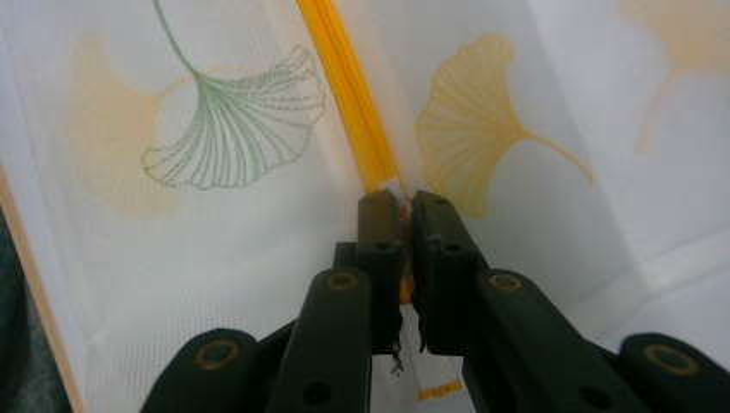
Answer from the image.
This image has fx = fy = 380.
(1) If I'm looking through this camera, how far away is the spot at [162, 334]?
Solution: about 99 millimeters
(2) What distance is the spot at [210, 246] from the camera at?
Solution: about 102 millimeters
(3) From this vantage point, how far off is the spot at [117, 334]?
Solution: about 98 millimeters
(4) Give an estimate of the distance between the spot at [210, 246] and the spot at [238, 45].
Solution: about 64 millimeters
